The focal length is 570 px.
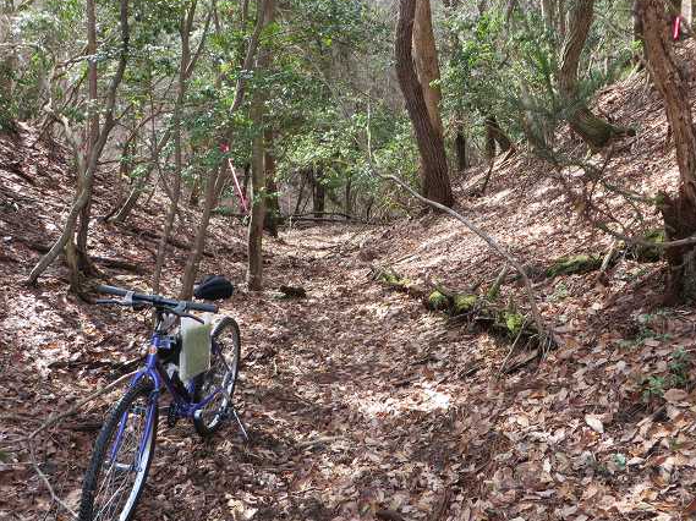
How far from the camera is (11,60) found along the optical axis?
10.7 meters

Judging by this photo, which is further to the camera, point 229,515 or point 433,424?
point 433,424

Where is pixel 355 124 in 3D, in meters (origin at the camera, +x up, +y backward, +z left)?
(2.30, -9.63, -0.12)

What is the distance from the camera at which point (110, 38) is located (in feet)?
21.8

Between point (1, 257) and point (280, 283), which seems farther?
point (280, 283)

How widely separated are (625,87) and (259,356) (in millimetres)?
9581

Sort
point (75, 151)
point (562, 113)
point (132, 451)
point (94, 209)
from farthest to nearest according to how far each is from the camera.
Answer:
point (94, 209), point (75, 151), point (562, 113), point (132, 451)

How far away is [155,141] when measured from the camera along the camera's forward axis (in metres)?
6.83

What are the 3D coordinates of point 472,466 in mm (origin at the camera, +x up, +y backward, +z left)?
(-1376, -3802, -833)

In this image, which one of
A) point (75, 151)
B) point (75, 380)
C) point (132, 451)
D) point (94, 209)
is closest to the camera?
point (132, 451)

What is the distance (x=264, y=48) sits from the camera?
8691 mm

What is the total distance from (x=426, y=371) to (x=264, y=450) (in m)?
1.73

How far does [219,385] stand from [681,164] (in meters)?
3.87

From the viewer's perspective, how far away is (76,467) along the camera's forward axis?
13.4ft

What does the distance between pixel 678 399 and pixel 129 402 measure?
3293mm

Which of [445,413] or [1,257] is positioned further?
[1,257]

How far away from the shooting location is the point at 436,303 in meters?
6.73

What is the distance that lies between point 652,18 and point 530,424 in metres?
2.92

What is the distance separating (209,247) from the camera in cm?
1214

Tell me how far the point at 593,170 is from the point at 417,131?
8.21 metres

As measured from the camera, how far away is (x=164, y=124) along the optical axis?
23.1 feet

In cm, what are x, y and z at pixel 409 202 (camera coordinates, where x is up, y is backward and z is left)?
(147, -1441, -154)

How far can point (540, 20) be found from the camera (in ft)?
31.3
